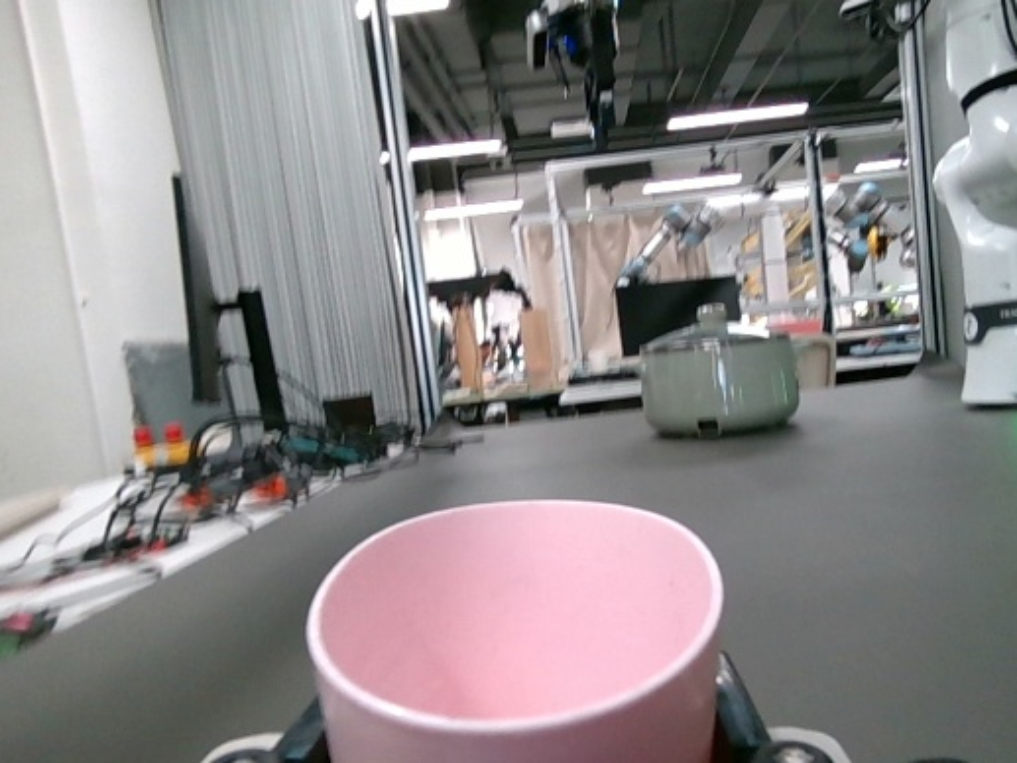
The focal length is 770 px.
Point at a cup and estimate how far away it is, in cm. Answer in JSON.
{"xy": [512, 651], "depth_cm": 16.0}
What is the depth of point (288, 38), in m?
2.834
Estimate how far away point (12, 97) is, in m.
2.304
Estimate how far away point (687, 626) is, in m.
0.132
